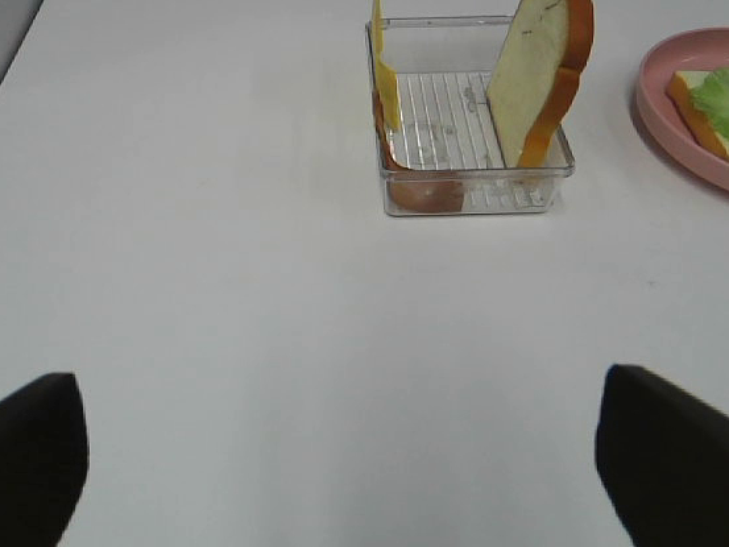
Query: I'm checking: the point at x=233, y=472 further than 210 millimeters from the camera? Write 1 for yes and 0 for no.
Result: 1
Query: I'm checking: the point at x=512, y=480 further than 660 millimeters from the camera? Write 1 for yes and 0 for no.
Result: 0
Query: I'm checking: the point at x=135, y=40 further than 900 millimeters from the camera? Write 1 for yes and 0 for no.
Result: 0
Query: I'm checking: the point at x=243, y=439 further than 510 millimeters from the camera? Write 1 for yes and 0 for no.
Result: 0
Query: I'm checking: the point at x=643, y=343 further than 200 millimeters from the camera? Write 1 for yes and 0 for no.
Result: 1
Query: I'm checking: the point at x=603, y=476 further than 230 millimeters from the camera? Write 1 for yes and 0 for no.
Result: 0
